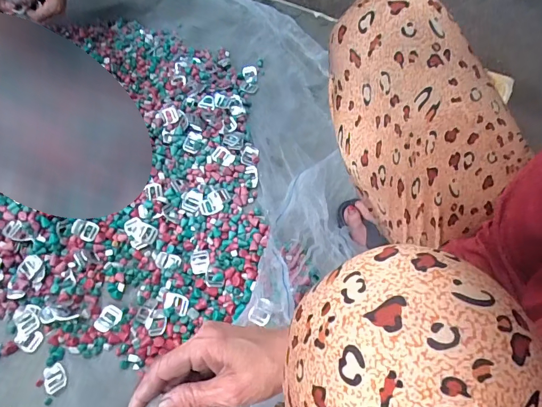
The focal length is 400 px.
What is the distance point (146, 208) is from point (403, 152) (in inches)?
18.08

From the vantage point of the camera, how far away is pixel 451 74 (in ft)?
1.025

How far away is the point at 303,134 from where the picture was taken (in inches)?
30.54

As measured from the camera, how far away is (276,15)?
86.6cm

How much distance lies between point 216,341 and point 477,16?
124.0 cm

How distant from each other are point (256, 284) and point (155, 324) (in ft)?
0.523

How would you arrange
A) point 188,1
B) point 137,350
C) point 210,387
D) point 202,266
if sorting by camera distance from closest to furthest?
point 210,387 → point 137,350 → point 202,266 → point 188,1

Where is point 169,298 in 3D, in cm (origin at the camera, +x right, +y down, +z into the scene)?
(-15.1, 14.1, 58.8)

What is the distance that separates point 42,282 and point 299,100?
1.858 feet

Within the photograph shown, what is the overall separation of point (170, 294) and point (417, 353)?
0.494 metres

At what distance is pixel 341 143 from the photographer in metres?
0.372

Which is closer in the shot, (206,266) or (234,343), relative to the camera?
(234,343)

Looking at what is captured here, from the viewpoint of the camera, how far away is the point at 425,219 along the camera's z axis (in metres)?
0.365

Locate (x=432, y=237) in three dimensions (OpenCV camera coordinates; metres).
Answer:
(0.151, 0.032, 0.370)

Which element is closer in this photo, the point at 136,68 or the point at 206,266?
the point at 206,266

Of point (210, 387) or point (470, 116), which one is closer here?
point (210, 387)

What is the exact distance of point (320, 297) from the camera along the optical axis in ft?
0.602

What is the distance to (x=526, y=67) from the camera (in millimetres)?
1135

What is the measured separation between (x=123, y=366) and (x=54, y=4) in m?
0.633

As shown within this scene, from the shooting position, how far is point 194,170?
2.342ft

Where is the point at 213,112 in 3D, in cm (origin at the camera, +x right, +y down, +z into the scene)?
(-10.9, -17.3, 75.1)

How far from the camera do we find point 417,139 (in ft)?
1.088

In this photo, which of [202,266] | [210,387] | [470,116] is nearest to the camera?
[210,387]
